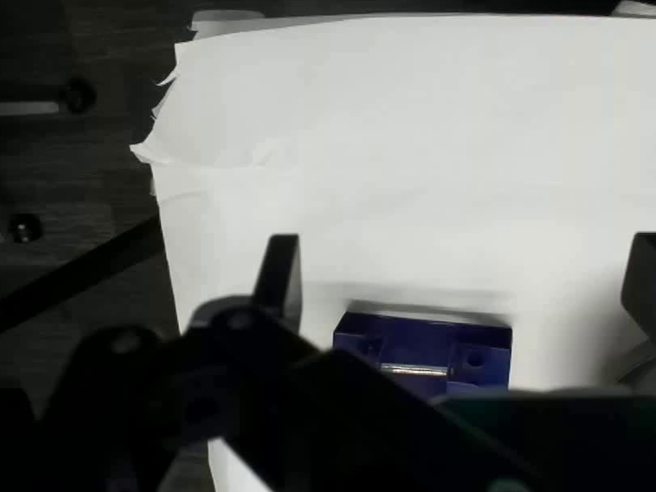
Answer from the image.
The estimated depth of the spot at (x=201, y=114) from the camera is 41.8 centimeters.
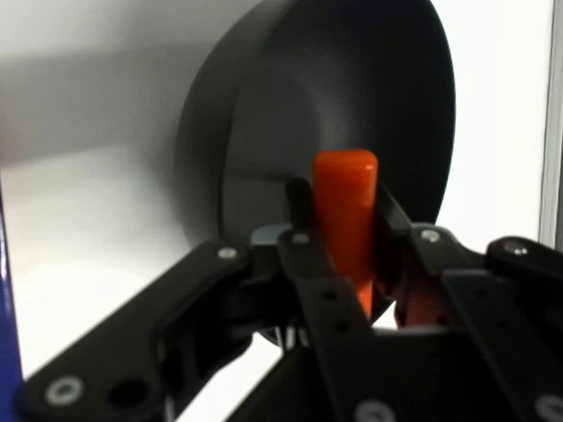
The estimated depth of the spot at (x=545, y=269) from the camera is 12.1 centimeters.
